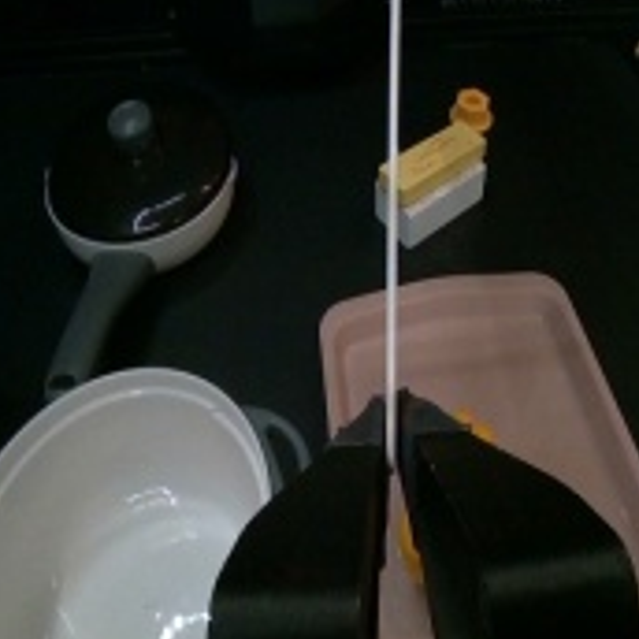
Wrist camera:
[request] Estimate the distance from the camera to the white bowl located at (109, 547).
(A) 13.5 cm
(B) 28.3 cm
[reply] B
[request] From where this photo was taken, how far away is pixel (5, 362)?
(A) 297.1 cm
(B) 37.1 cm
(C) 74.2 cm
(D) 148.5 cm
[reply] B
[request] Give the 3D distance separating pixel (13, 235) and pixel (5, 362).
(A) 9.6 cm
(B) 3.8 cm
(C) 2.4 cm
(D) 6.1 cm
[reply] A
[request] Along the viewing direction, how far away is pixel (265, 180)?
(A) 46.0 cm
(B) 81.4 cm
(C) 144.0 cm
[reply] A
